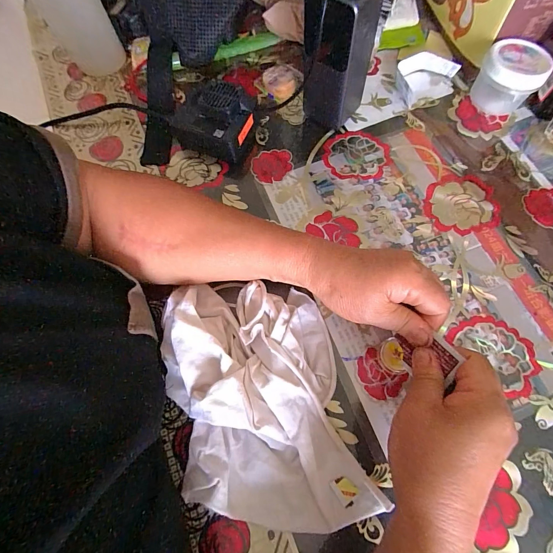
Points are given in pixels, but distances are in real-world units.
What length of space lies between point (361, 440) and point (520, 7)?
1.486ft

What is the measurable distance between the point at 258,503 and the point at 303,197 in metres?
0.28

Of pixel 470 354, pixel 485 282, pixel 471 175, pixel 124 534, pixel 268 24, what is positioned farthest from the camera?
pixel 268 24

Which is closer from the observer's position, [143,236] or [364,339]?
[143,236]

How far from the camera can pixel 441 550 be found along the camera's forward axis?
0.496 ft

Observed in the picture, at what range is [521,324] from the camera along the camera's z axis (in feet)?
0.87

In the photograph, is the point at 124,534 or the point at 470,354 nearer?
the point at 470,354

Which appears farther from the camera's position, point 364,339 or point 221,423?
point 364,339

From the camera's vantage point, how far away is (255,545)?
0.740ft

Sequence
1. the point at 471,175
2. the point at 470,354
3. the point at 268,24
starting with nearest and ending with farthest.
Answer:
the point at 470,354
the point at 471,175
the point at 268,24

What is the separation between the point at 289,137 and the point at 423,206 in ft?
0.57

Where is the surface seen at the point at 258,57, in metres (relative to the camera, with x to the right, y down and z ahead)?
(-0.024, -0.294, 0.406)

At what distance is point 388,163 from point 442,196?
0.07 metres

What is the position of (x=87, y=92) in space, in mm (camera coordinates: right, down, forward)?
(-244, -239, 405)

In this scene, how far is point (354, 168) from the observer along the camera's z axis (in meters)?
0.34

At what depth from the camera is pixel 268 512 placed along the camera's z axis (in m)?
0.23

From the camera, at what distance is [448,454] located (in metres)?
0.17

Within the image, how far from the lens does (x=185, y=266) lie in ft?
0.84

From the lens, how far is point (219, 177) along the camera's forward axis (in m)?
0.34

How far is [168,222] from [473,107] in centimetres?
37.9

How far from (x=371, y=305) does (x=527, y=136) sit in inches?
12.27

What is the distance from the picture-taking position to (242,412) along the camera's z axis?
0.733ft

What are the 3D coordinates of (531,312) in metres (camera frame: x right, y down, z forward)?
(0.237, 0.033, 0.269)
